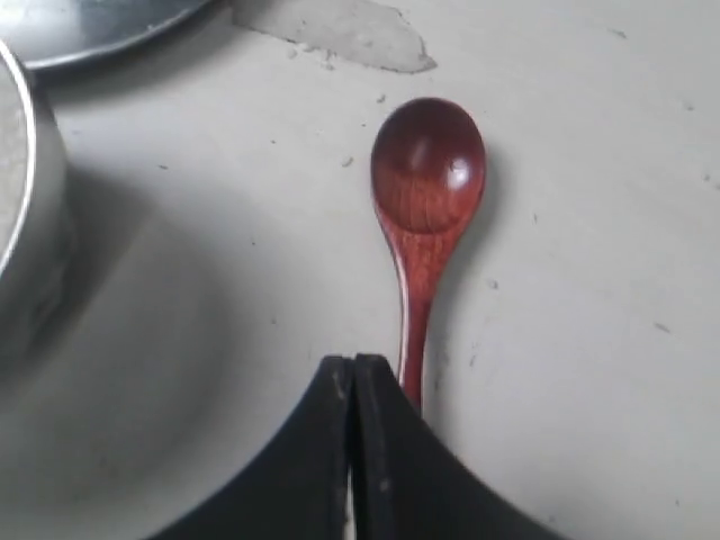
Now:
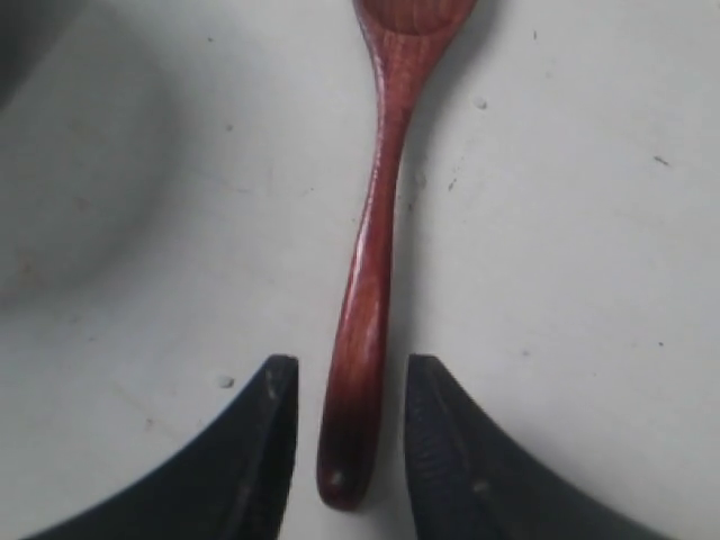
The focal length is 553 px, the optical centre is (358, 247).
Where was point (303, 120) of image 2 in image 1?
[337, 310]
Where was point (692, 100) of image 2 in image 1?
[684, 269]
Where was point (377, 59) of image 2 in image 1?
[398, 258]
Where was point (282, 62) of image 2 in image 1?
[317, 258]
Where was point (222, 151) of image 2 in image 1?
[268, 343]
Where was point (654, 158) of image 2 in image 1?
[654, 326]
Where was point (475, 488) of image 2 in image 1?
on the gripper
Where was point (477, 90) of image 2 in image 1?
[488, 272]
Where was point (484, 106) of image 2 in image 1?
[495, 286]
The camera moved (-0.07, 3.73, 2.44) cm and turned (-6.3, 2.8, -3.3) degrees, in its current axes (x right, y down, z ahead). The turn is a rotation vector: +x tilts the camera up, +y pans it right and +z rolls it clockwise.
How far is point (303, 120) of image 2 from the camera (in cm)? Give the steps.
Same point in image 1: (337, 310)
Lens distortion: small
Without the rotation = (337, 310) rotated by (6.3, -2.8, 3.3) degrees = (308, 247)
Disparity in y = 247 - 120 = 127 px
Pixels from centre = 247 - 247 = 0 px
Depth = (focal length * move down - pixels from centre * move ahead) / disparity = (553 * 3.73 - 0 * 2.44) / 127 = (2062.69 - 0) / 127 = 2062.69 / 127 = 16.2 cm
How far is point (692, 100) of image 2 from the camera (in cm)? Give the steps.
Same point in image 1: (684, 269)
Lens distortion: small
Without the rotation = (684, 269) rotated by (6.3, -2.8, 3.3) degrees = (649, 226)
Disparity in y = 226 - 100 = 126 px
Pixels from centre = 226 - 247 = -21 px
Depth = (focal length * move down - pixels from centre * move ahead) / disparity = (553 * 3.73 - (-21) * 2.44) / 126 = (2062.69 - (-51.24)) / 126 = 2113.93 / 126 = 16.8 cm
